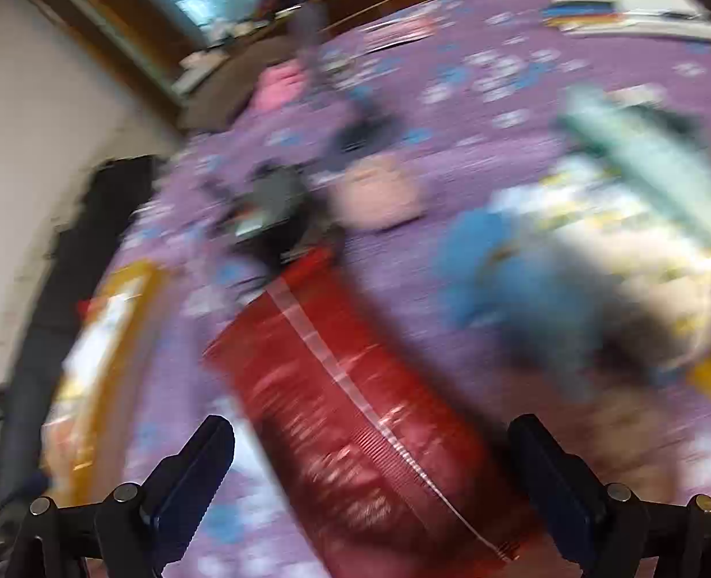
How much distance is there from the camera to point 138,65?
1.191m

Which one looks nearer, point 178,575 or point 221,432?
point 221,432

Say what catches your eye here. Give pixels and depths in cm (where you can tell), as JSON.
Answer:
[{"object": "blue cloth", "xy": [513, 282], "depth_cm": 12.5}, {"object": "shiny red bag", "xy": [364, 414], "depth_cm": 10.7}, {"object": "white-and-green packet", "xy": [646, 167]}]

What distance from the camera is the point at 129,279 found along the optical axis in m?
0.278

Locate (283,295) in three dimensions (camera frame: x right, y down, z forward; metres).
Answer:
(-0.031, 0.002, 0.149)

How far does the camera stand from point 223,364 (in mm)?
148

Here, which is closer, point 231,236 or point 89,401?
point 231,236

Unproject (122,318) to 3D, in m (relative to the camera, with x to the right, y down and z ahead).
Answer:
(-0.196, 0.020, 0.250)

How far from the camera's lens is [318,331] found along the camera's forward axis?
132mm

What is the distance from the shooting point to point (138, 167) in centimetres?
126.2

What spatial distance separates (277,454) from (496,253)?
0.116 m

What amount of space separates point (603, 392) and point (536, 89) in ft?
0.622

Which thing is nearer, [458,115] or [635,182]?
[635,182]

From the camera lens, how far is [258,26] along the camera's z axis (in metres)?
0.961

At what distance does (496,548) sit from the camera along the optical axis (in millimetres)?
73

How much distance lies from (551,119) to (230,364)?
20.7 cm

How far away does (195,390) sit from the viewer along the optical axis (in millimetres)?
193

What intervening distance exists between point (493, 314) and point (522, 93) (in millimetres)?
160
